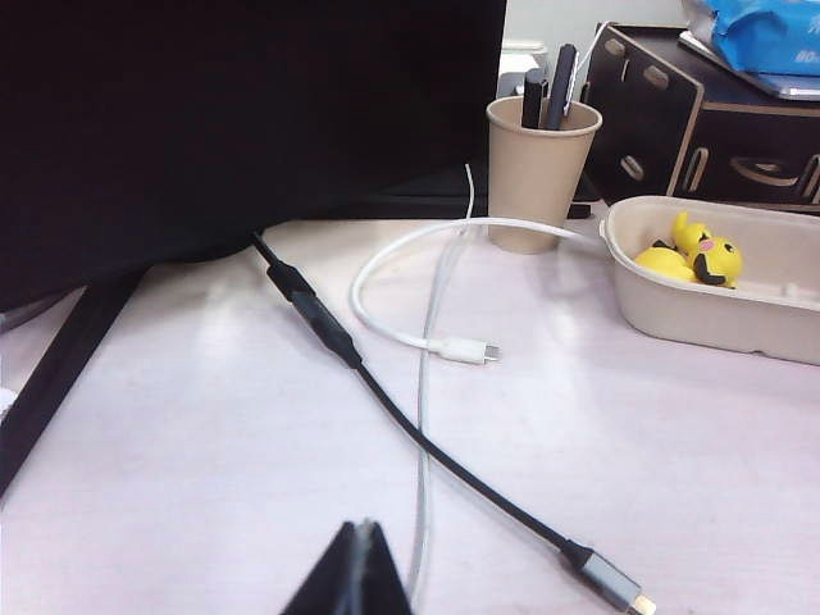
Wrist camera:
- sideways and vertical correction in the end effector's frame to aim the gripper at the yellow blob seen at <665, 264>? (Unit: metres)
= right by 0.147, down by 0.060
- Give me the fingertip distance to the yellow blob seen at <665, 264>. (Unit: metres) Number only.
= 0.289
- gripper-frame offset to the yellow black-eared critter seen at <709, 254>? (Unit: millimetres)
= right by 171, down by 55, forward by 244
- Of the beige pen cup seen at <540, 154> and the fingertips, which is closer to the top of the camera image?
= the beige pen cup seen at <540, 154>
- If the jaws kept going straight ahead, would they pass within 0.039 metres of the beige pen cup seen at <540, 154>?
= no
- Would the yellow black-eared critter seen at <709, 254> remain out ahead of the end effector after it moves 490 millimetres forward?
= no
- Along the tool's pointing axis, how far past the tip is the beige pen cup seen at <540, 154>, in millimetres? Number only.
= 300
